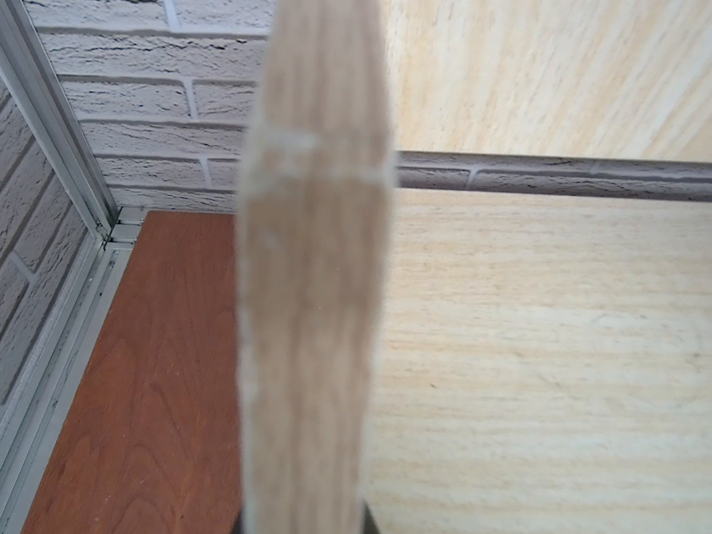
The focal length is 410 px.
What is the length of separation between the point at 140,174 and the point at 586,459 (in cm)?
51.3

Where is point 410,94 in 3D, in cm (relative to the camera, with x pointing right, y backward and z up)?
(1.8, -14.1, 5.5)

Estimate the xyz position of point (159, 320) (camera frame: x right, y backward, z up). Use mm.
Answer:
(-211, -412, -54)

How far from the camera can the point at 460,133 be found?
5.94 inches

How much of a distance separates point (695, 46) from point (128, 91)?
44.7 centimetres

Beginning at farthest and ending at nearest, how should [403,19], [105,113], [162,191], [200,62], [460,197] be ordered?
[162,191], [105,113], [200,62], [460,197], [403,19]

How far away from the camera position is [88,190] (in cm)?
46.4

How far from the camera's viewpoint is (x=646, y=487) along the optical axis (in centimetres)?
13.2

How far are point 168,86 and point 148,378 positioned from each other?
0.28 meters

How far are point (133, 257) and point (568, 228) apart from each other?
1.456ft

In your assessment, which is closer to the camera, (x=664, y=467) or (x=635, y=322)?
(x=664, y=467)

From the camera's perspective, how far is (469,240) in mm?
176

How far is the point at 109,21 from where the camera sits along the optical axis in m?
0.35

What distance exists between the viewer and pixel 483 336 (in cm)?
15.3

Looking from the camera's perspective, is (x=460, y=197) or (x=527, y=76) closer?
(x=527, y=76)

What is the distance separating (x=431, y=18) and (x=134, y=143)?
0.44 metres

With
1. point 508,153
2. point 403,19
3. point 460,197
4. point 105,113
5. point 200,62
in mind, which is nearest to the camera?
point 403,19

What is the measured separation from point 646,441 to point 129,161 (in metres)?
0.52

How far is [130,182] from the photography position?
1.607 ft

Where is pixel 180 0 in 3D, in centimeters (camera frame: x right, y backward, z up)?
(-15.7, -33.9, 22.2)

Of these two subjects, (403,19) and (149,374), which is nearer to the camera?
(403,19)

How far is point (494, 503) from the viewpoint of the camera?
0.409 feet

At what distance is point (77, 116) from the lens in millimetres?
420
